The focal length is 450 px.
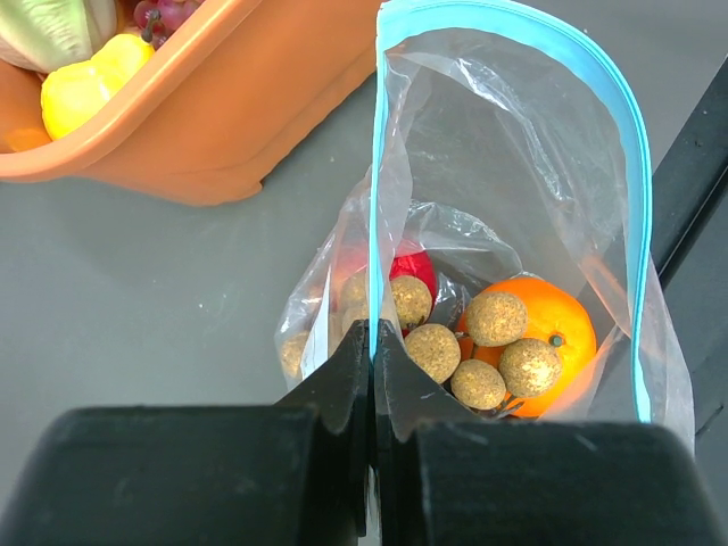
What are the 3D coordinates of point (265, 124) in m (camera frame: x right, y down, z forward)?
(-0.059, -0.084, 0.251)

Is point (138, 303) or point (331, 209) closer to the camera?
point (331, 209)

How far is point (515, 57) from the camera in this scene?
7.36 inches

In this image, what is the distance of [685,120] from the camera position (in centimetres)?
28.4

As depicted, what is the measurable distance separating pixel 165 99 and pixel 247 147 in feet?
0.26

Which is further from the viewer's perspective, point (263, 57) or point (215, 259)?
point (215, 259)

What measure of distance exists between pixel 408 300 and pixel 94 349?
27.5cm

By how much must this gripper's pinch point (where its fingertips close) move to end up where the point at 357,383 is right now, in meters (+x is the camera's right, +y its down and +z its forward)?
(-0.003, 0.004, -0.056)

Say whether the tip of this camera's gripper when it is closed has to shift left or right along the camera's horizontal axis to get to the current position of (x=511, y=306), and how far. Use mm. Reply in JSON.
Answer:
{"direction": "right", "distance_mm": 63}

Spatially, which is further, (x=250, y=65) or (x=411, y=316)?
(x=411, y=316)

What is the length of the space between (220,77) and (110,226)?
225mm

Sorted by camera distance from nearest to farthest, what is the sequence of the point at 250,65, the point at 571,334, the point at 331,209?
the point at 250,65, the point at 571,334, the point at 331,209

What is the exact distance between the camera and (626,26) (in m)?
0.29

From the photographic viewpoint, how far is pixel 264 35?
191 millimetres

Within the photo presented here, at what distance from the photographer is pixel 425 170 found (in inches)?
11.26

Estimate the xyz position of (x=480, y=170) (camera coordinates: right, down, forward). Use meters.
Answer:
(0.071, -0.066, 0.283)

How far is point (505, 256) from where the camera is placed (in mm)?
284

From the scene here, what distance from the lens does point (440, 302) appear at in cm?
27.3

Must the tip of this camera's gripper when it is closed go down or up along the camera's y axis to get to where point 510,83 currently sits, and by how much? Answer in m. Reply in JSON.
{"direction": "up", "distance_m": 0.105}

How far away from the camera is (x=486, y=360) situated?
0.714 ft

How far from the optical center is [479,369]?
199mm

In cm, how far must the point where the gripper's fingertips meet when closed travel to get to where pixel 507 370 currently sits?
8.4

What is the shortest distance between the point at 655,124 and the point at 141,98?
0.983ft

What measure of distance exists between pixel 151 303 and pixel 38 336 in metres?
0.11

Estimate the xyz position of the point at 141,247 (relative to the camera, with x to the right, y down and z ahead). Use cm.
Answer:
(-18.1, -2.1, 35.1)

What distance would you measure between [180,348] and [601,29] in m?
0.38

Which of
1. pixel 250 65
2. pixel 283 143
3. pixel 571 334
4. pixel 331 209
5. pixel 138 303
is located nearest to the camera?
pixel 250 65
